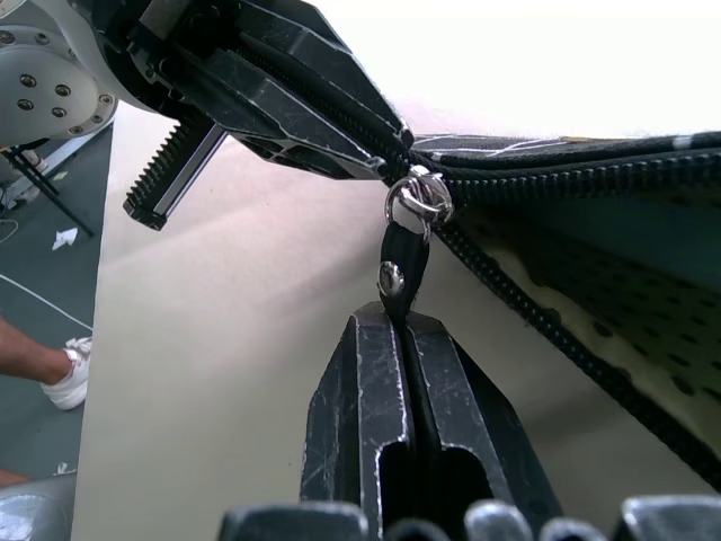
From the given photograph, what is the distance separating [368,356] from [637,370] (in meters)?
0.06

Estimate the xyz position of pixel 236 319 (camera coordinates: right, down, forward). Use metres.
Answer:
(-0.049, 0.021, 0.185)

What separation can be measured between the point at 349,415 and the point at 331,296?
116mm

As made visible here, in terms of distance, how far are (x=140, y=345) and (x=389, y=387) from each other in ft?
0.54

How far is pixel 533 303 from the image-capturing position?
0.08 m

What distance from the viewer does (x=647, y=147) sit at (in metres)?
0.07

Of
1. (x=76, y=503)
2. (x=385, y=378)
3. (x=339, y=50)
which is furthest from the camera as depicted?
(x=76, y=503)

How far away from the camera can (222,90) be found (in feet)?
0.32

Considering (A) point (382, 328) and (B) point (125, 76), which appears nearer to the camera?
(A) point (382, 328)

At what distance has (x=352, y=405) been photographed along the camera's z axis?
6.1cm

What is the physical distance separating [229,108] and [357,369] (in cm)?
6.6

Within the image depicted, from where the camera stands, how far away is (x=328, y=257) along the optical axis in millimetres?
190

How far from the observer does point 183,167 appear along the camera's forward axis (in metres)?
0.13

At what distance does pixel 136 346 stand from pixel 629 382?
18.6 cm

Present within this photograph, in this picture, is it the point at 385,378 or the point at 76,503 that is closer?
the point at 385,378

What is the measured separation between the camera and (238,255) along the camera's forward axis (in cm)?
21.0

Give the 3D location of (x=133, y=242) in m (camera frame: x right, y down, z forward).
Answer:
(-0.122, -0.015, 0.243)

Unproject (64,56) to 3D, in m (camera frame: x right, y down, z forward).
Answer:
(-0.104, -0.076, 0.157)

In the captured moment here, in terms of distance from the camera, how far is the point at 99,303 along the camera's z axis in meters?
0.22

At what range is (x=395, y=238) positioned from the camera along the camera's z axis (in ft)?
0.27

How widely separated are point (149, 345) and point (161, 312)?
0.055ft

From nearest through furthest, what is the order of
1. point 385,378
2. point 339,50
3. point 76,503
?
point 385,378 < point 339,50 < point 76,503
